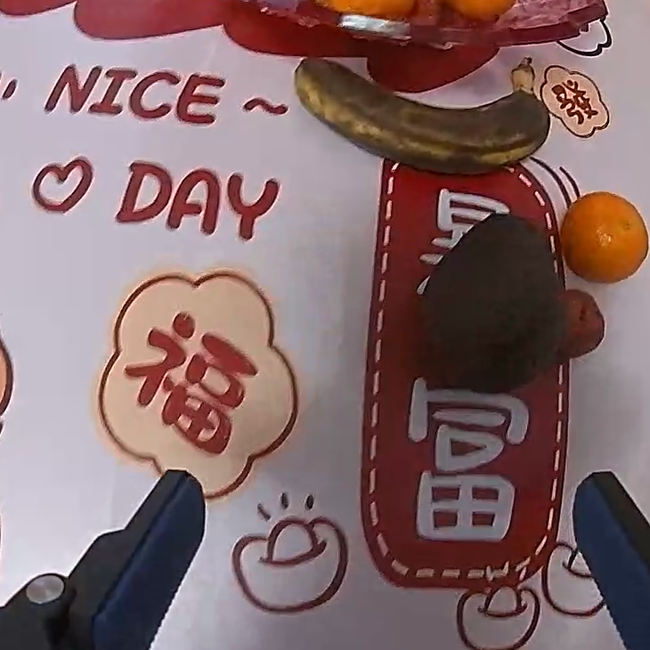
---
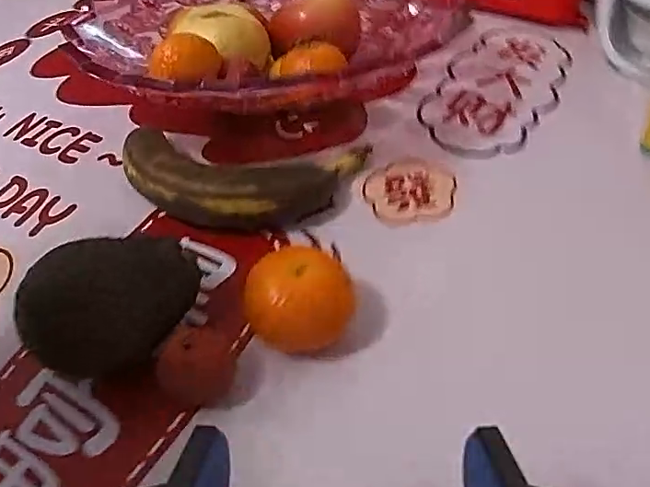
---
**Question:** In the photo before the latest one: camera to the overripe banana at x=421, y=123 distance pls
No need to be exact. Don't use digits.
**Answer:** two hundred twenty-nine millimetres

